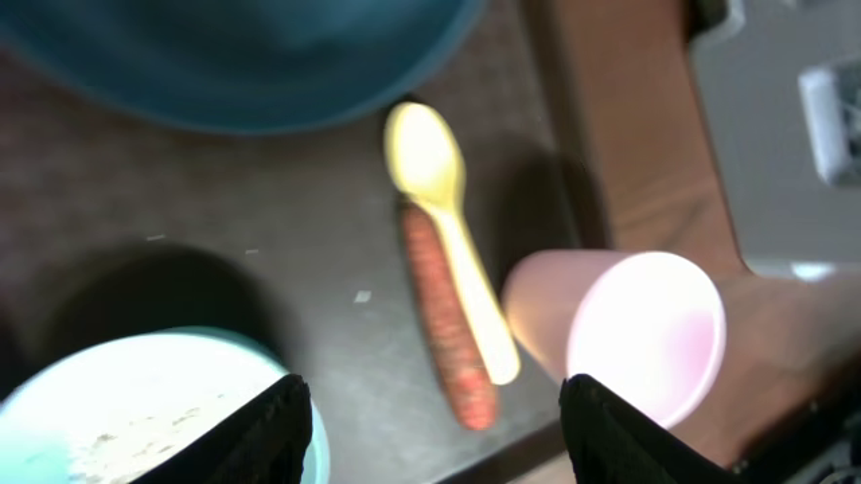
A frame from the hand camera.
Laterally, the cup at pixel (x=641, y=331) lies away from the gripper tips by 9.6 cm right.
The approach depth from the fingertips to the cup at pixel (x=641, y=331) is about 9.2 cm.
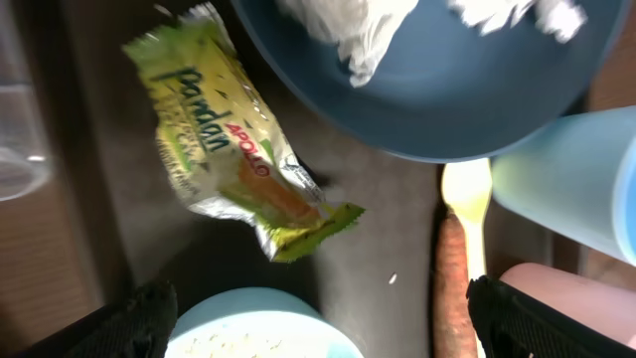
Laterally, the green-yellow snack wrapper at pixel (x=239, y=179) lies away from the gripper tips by 3.8 cm left.
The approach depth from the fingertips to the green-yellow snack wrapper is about 6.9 cm.
